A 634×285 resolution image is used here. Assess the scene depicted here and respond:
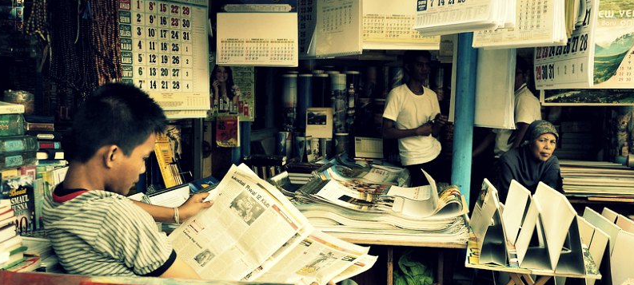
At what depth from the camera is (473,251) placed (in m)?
2.59

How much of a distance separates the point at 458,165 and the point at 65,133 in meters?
2.13

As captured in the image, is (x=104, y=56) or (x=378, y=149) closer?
(x=104, y=56)

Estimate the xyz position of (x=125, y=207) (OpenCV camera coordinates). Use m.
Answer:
(-0.54, 0.18, 1.72)

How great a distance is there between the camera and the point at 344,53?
343 centimetres

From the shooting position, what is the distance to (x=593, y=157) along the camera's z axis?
4997mm

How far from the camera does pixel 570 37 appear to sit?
9.51 feet

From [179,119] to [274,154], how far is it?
1.10 m

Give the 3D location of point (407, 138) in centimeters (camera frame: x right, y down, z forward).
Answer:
(69, -3, 457)

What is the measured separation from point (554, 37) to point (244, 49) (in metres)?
1.70

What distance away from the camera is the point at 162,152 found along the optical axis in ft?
11.8

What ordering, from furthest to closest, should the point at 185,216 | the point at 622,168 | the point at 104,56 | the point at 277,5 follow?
the point at 622,168 > the point at 277,5 > the point at 104,56 > the point at 185,216

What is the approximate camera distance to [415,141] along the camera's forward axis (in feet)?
14.9

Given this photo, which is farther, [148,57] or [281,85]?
[281,85]

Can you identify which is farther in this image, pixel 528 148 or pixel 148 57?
pixel 528 148

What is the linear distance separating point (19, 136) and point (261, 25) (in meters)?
1.49

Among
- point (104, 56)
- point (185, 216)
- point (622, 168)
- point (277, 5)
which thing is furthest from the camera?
point (622, 168)

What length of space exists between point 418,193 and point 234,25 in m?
1.44

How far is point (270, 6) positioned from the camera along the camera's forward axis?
3487 millimetres

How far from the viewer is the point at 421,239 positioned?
8.71 feet

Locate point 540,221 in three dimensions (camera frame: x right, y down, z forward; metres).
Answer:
(0.95, 0.33, 2.55)

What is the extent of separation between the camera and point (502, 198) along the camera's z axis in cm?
385

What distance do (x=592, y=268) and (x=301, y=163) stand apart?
2348 mm
